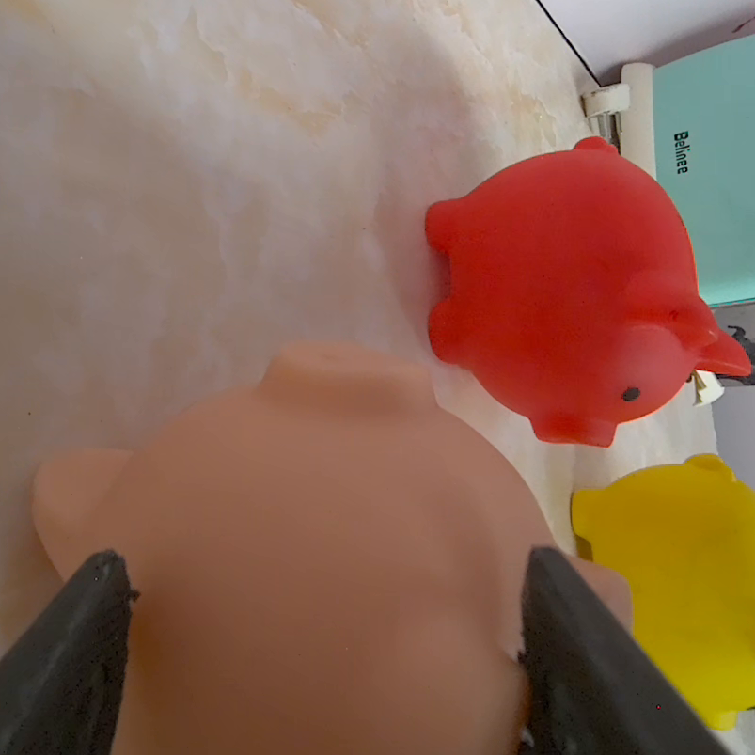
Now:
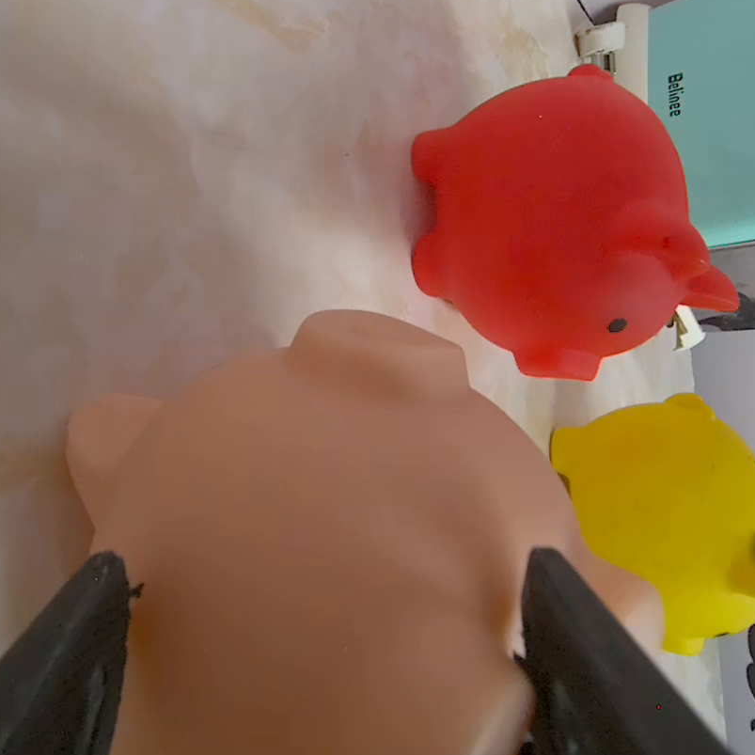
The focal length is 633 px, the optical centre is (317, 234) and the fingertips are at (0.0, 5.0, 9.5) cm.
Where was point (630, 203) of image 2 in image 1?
[637, 274]
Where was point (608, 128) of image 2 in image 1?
[612, 200]
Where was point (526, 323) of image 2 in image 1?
[541, 390]
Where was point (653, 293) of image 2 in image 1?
[665, 362]
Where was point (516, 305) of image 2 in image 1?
[530, 372]
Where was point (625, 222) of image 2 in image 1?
[633, 293]
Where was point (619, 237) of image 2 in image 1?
[628, 308]
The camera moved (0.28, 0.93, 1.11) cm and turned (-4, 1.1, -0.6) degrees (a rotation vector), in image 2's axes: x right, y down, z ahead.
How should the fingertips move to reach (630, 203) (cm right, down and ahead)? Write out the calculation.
Same point in image 1: (637, 274)
Lens distortion: small, but non-square pixels can throw off triangulation
Depth by eye ≈ 22.7 cm
Right of the camera = (x - centre x) · depth / focal length = (630 - 317) · 22.7 / 633 = 11.2 cm
Down from the camera = (y - centre y) · depth / focal length = (203 - 234) · 22.7 / 633 = -1.1 cm
Offset = (right, down, depth) - fingertips = (11.2, -1.1, 22.7) - (0.0, 5.0, 9.5) = (11.2, -6.1, 13.2) cm
Between the fingers? no
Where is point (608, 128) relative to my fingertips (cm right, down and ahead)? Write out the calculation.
Same point in image 1: (612, 200)
Lens distortion: small, but non-square pixels can throw off triangulation
Depth by eye ≈ 24.0 cm
Right of the camera ≈ 11.0 cm
Down from the camera ≈ -3.8 cm
Offset = (right, down, depth) - fingertips = (11.0, -3.8, 24.0) - (0.0, 5.0, 9.5) = (11.0, -8.8, 14.5) cm
Between the fingers? no
